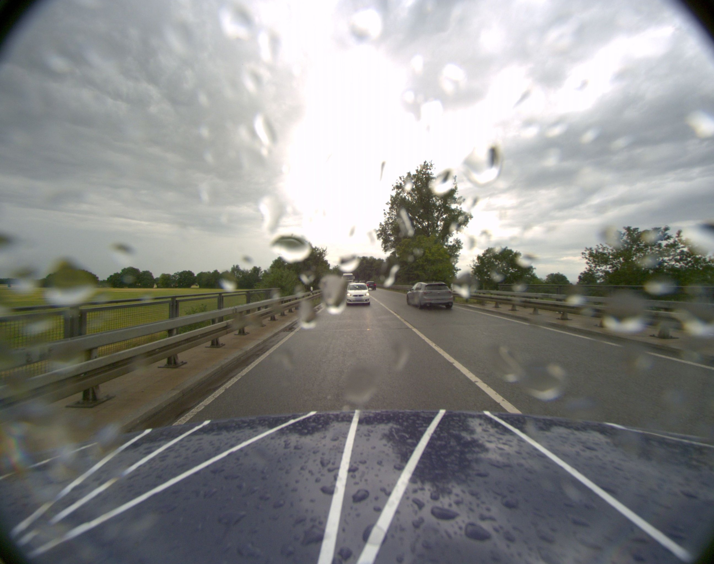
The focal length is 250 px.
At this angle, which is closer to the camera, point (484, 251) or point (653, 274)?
point (653, 274)

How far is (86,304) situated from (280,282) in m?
65.0

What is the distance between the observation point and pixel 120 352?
134 inches

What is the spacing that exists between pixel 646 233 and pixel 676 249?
3376 mm

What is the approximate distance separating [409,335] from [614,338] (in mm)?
5233

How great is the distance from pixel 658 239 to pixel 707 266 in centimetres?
387

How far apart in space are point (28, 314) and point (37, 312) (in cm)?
337

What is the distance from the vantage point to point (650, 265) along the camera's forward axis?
71.5 feet

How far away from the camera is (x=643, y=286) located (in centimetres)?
2293

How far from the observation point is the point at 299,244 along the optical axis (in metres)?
41.0

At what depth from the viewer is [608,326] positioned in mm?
6523

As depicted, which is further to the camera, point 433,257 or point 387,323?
point 433,257

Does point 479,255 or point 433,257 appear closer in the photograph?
point 433,257

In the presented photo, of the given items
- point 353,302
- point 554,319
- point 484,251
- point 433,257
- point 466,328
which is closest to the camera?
point 466,328

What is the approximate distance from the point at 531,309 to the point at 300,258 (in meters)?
34.2

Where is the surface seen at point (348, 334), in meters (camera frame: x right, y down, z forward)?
(-0.30, 1.57, 7.95)

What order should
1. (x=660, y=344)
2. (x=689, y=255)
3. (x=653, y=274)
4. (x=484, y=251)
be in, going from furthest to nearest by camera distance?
(x=484, y=251) > (x=653, y=274) > (x=689, y=255) > (x=660, y=344)

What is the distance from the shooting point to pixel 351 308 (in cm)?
1563

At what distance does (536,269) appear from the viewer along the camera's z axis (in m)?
45.6

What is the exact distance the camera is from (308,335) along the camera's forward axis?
808cm

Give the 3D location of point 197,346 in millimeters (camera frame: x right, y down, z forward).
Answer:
(-3057, 1174, 4758)

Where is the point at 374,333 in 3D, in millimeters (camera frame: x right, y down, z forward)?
(520, 1614, 8256)

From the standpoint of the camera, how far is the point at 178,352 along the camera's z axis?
4.26m
